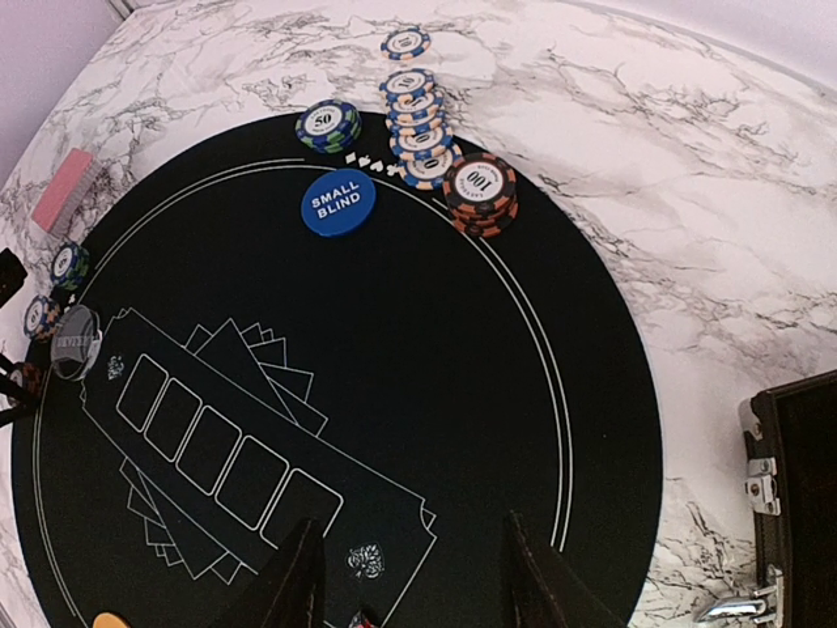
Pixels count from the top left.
**Question:** If a tape measure were stretched from the blue disc located at (338,202) to the marble located at (684,153), which way would it unroll in the image, left or right?
**Answer:** Right

**Question:** Viewing this photo upside down, on which side of the marble located at (684,153) does the blue disc located at (338,202) appear: left or right?
**Answer:** Right

